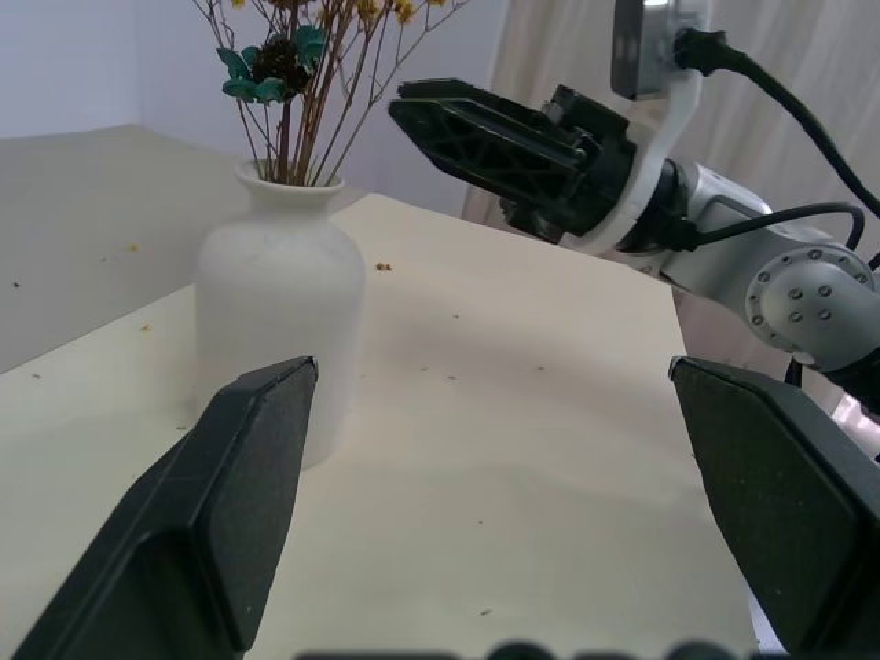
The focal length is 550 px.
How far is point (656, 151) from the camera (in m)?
0.23
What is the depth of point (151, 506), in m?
0.06
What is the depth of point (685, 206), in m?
0.25
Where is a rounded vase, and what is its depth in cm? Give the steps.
Location: (282, 310)
Edges: (195, 303), (359, 329)
Size in pixels = √((359 − 195)² + (329 − 303)²) = 166 px
Physical size ≈ 7.2 cm
Depth = focal length × physical size / size in pixels = 550 × 7.2 / 166 = 23.9 cm
